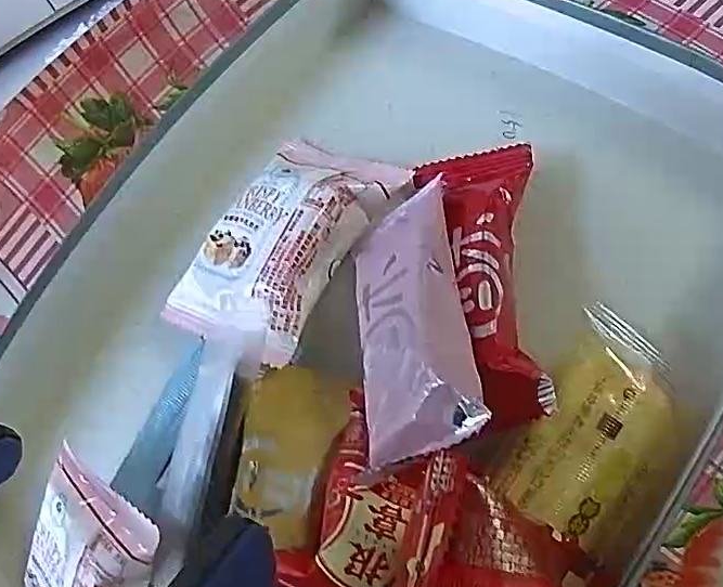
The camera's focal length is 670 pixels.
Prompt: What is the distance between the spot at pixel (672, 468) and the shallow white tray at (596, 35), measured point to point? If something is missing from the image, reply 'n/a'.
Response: They're about 144 mm apart.

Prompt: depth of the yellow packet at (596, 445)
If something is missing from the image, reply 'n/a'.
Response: The yellow packet at (596, 445) sits about 155 mm away.

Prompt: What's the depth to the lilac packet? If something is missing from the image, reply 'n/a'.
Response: About 162 mm from the camera.

